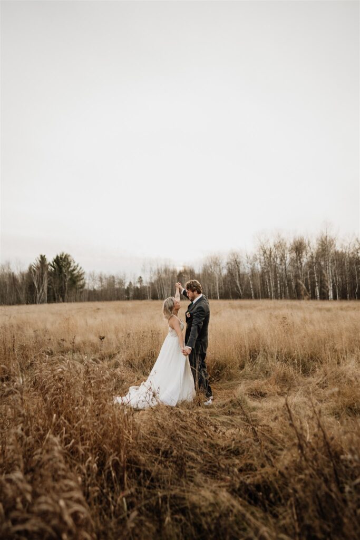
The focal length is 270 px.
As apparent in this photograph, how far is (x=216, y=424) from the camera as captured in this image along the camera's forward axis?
321 cm

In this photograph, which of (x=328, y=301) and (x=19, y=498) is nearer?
(x=19, y=498)

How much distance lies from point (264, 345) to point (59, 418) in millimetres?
5590

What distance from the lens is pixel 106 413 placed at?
2605mm

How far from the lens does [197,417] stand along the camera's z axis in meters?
3.07

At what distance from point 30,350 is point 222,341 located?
5.12m

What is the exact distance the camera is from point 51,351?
7938 mm

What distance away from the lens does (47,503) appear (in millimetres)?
1521

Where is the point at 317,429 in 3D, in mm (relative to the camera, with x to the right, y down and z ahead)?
(1266, 1473, 2500)

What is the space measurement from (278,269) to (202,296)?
4104 cm

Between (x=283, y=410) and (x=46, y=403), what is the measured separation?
241cm

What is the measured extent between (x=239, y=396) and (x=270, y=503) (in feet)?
9.01

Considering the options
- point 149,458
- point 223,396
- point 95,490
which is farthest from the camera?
point 223,396

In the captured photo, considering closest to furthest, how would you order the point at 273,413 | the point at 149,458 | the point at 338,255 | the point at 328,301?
the point at 149,458 → the point at 273,413 → the point at 328,301 → the point at 338,255

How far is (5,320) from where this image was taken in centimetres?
1094

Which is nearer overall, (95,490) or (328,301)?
(95,490)

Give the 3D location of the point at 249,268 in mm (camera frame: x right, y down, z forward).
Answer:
(12427, -332, 48719)

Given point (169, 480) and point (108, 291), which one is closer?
point (169, 480)

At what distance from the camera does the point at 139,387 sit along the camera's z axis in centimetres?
512

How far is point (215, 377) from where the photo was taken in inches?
241

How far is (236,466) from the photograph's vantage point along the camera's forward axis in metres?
2.50

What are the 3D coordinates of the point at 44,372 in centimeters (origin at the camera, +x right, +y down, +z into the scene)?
(-155, 116, 308)

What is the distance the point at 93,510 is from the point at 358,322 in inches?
339
